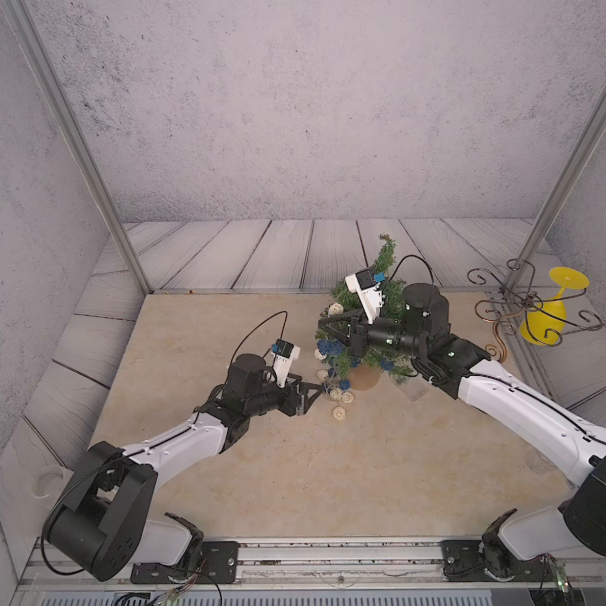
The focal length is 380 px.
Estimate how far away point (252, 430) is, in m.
0.936
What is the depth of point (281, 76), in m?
0.815
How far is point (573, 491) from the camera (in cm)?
52.2
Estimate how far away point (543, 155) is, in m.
0.942
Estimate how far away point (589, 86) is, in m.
0.828
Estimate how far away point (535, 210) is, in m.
1.055
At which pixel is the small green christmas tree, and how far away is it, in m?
(364, 372), 0.974 m
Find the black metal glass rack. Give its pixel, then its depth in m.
(514, 289), 1.242 m
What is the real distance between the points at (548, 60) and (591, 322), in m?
0.549
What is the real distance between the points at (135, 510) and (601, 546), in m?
0.539
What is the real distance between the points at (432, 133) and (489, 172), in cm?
19.5
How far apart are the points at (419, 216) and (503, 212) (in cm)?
22.8
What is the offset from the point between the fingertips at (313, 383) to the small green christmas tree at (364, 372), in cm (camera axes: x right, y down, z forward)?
13.4, -0.6, 12.2
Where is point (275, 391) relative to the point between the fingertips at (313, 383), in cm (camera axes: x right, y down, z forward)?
-7.6, 0.0, -9.3
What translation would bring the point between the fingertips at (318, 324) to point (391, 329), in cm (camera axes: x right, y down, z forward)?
12.0, 0.7, -7.4
